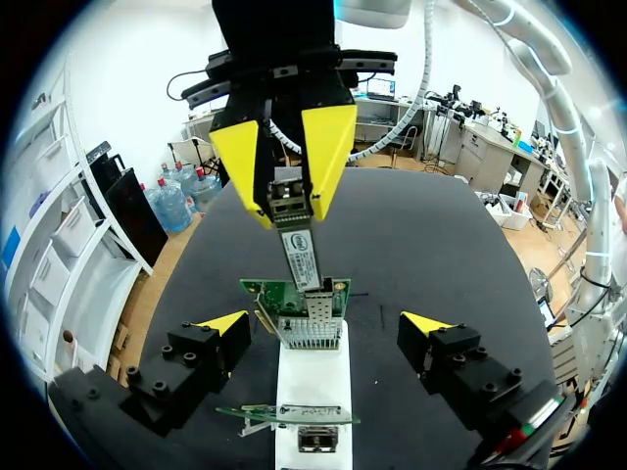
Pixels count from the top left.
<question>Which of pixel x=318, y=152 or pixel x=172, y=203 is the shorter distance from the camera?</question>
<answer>pixel x=318, y=152</answer>
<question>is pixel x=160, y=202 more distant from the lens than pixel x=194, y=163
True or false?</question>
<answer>false</answer>
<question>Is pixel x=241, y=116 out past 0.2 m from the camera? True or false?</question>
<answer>false</answer>
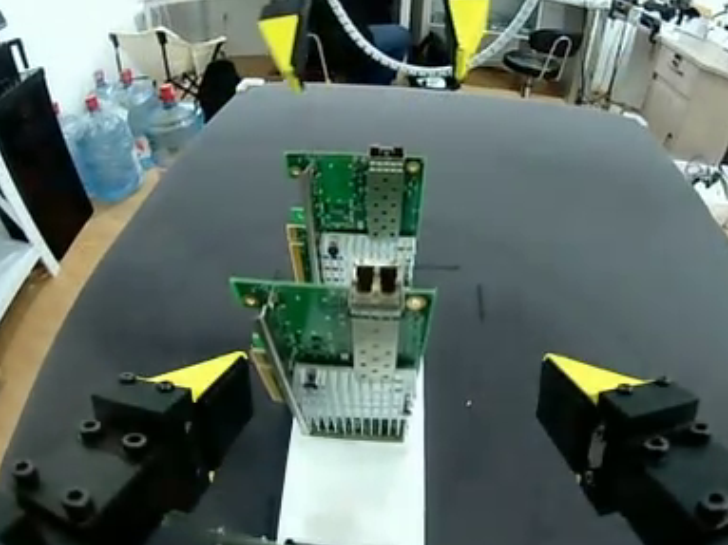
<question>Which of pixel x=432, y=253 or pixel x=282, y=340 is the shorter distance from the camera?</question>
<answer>pixel x=282, y=340</answer>
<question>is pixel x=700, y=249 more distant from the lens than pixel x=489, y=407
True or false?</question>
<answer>true</answer>
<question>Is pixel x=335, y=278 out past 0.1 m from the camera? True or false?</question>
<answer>true</answer>
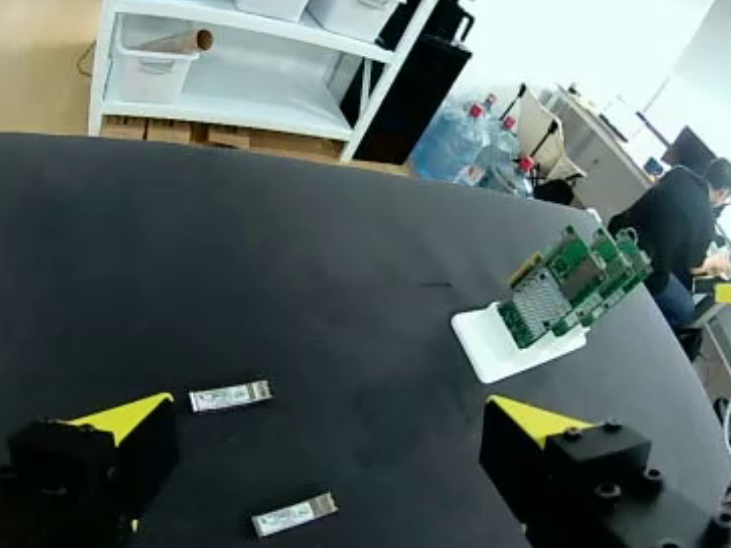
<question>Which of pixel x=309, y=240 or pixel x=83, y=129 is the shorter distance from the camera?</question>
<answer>pixel x=309, y=240</answer>
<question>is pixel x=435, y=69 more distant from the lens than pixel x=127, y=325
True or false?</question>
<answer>true</answer>
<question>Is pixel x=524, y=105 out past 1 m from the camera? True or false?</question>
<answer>true</answer>
